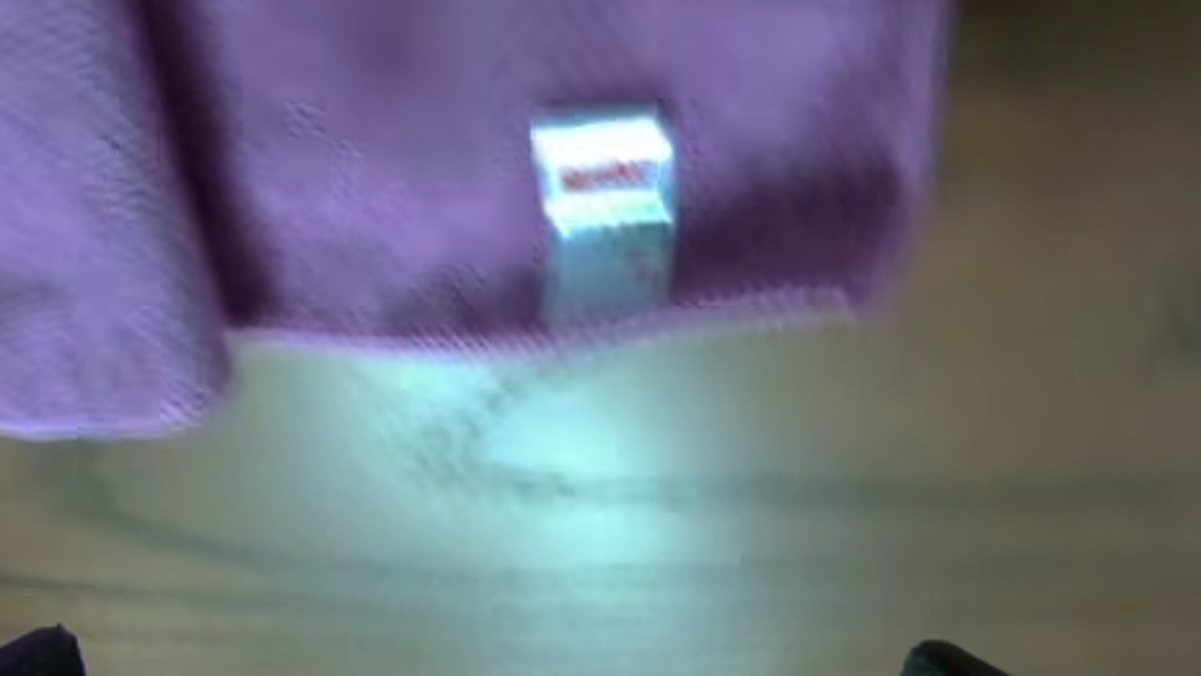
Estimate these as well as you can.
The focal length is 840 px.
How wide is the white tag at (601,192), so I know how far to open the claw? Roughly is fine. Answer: 0.02 metres
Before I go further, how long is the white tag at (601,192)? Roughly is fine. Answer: 0.04 metres
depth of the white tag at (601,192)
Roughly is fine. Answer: 0.14 metres
